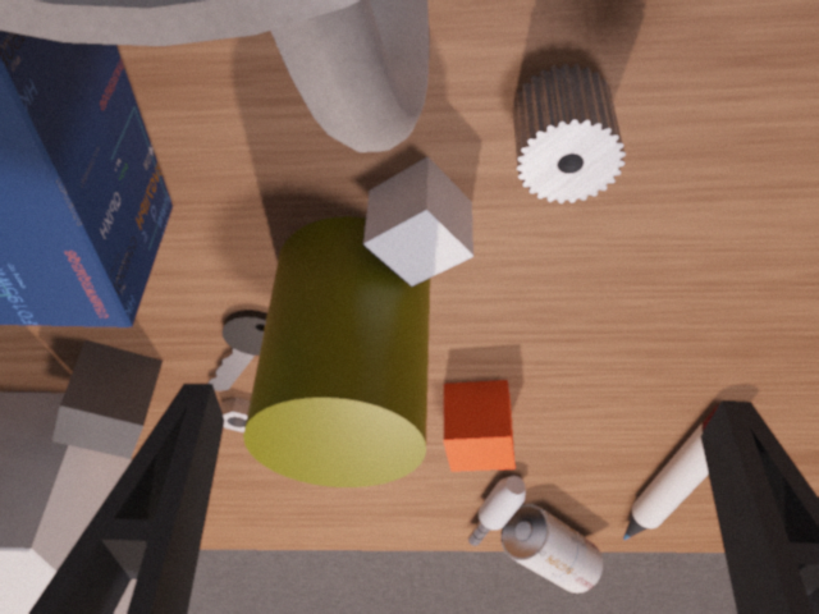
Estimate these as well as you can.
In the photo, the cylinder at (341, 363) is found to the left of the gripper.
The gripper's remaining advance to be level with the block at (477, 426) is 0.068 m.
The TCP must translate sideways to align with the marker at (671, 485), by 0.094 m right.
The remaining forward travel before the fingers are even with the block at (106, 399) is 0.066 m.
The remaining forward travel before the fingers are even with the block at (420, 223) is 0.065 m.
